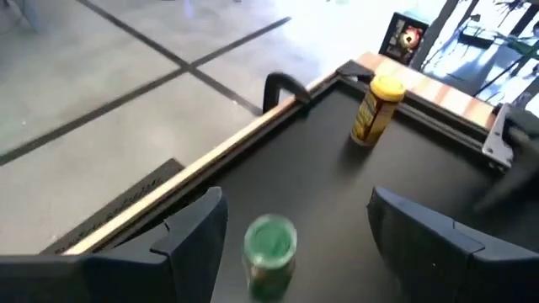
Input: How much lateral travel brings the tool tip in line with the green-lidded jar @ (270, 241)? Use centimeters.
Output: I'd say 1.2 centimeters left.
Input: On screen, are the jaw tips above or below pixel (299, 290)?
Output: The jaw tips appear above pixel (299, 290) in the photo.
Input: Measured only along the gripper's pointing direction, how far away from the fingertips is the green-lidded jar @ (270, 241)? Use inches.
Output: Looks like 3.8 inches.
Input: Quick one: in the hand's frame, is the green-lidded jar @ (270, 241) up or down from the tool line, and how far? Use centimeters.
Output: Go 9.3 centimeters down.
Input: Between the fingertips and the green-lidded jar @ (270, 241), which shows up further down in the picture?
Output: The green-lidded jar @ (270, 241) is further down in the picture.
